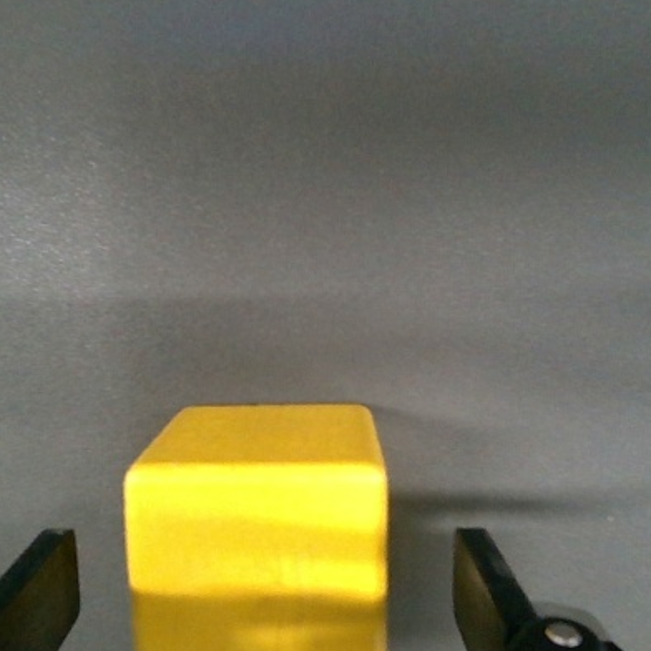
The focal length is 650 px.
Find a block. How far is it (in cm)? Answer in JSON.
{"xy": [258, 555], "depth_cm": 11.7}
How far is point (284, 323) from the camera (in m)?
0.161
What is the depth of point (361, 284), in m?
0.159
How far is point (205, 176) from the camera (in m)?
0.158
